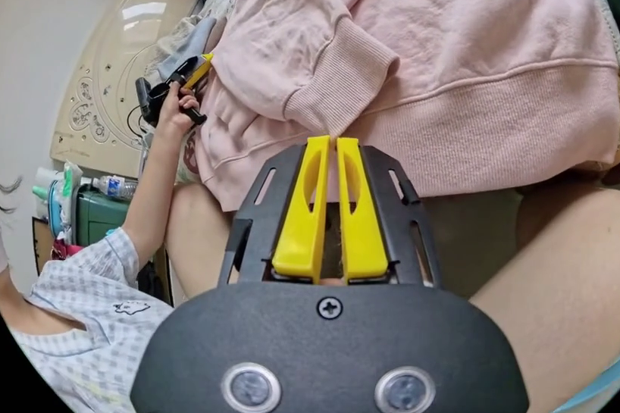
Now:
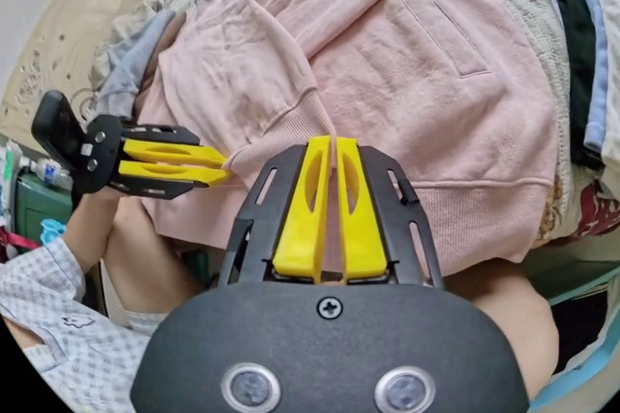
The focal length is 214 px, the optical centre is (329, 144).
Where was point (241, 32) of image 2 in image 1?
[281, 8]
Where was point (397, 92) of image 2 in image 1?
[445, 6]
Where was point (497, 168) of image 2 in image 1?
[561, 46]
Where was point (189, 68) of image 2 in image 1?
[238, 52]
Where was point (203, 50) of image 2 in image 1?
[249, 33]
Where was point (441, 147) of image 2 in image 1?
[501, 37]
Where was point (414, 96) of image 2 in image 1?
[461, 2]
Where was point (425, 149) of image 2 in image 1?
[487, 41]
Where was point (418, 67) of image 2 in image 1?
out of view
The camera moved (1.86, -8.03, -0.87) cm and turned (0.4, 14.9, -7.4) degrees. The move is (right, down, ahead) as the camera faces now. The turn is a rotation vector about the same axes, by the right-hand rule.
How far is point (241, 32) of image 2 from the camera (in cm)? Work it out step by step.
Match in image 1: (281, 8)
Lens distortion: too large to triangulate
Depth by eye ~ 34.3 cm
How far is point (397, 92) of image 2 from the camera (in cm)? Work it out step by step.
Match in image 1: (445, 6)
Lens distortion: too large to triangulate
Depth by eye ~ 23.0 cm
